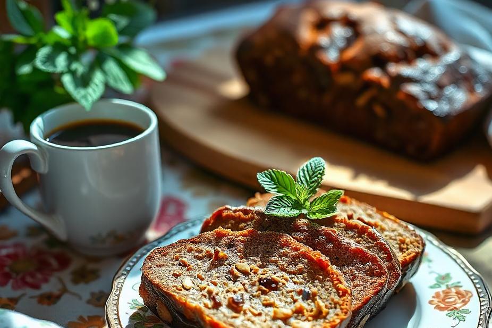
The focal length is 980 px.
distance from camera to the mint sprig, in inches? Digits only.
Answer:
24.7
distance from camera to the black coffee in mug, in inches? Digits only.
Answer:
26.8
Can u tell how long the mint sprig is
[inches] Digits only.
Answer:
2.1
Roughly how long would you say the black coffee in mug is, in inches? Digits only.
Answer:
2.7
